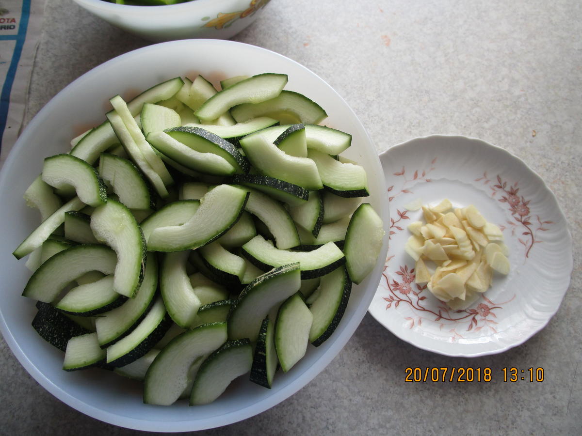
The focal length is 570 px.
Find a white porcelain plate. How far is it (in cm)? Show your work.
Position in the image: (498, 207)
Opposite edges: (456, 137), (491, 353)
Span in pixels = sqrt((491 - 456)**2 + (353 - 137)**2) = 219 px
Actual span ~ 15.4 cm
Distance = focal length * actual span / span in pixels = 570 * 15.4 / 219 = 40.1 cm
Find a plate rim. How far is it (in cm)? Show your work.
Position in the image: (568, 254)
Opposite edges: (481, 355), (490, 142)
Span in pixels = sqrt((490 - 481)**2 + (355 - 142)**2) = 213 px
Actual span ~ 14.6 cm
Distance = focal length * actual span / span in pixels = 570 * 14.6 / 213 = 39.1 cm
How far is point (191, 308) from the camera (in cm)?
30.1
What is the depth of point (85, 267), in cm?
31.1
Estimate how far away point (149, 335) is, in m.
0.301
